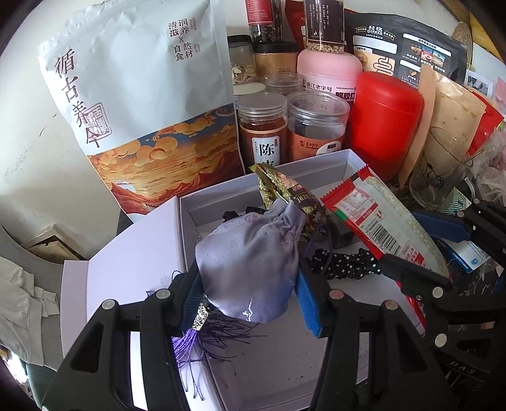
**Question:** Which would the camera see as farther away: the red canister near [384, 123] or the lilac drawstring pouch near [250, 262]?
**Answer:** The red canister.

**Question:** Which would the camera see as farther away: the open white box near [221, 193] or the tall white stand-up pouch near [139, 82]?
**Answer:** The open white box.

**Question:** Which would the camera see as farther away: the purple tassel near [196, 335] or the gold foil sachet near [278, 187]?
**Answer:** The gold foil sachet.

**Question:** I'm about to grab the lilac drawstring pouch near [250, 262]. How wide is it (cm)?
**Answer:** 6 cm.

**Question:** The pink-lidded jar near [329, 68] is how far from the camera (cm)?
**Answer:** 21 cm.

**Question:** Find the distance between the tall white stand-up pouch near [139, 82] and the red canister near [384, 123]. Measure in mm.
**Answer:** 274 mm.

